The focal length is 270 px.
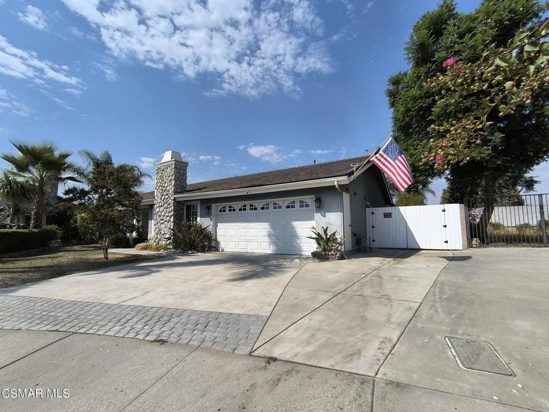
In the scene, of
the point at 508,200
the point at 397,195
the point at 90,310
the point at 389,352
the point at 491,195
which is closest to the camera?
the point at 389,352

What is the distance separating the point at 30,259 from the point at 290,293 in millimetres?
12110

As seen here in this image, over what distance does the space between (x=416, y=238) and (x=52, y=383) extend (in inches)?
493

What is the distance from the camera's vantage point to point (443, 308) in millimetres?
4414

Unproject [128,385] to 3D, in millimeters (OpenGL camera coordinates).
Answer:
(-1438, -1765, -2619)

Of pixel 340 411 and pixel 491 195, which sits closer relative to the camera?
pixel 340 411

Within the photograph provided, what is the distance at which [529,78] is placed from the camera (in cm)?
190

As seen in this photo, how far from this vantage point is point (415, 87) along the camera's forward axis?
15.0m

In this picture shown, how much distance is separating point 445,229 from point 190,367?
38.3 feet

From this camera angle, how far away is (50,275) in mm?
7648

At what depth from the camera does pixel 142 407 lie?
230cm

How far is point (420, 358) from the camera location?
299 centimetres

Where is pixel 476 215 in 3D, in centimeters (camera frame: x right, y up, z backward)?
(912, -45, -1203)

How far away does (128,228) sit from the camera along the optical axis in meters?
11.0

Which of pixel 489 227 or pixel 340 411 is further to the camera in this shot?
pixel 489 227

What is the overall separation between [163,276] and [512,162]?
16.1 metres

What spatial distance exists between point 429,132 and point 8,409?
685 inches

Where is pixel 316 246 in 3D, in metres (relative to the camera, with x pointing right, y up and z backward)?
(1.62, -1.58, -10.41)

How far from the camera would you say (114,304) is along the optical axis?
504cm

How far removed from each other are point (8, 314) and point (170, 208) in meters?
10.3

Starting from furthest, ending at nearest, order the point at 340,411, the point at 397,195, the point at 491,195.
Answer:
the point at 397,195 → the point at 491,195 → the point at 340,411

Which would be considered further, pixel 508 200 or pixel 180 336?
pixel 508 200

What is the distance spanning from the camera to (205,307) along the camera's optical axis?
4.77 metres
